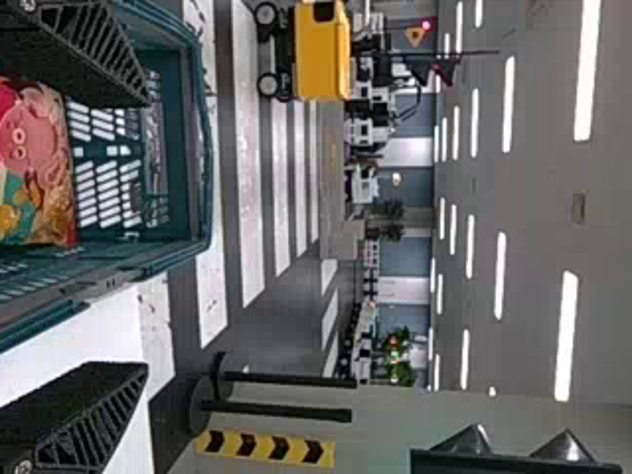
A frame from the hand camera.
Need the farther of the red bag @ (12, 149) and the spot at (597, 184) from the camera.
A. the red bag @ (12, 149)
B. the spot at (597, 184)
B. the spot at (597, 184)
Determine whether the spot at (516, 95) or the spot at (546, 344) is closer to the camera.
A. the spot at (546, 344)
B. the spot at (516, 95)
A. the spot at (546, 344)
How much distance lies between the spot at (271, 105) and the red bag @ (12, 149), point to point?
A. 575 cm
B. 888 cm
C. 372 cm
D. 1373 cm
C. 372 cm
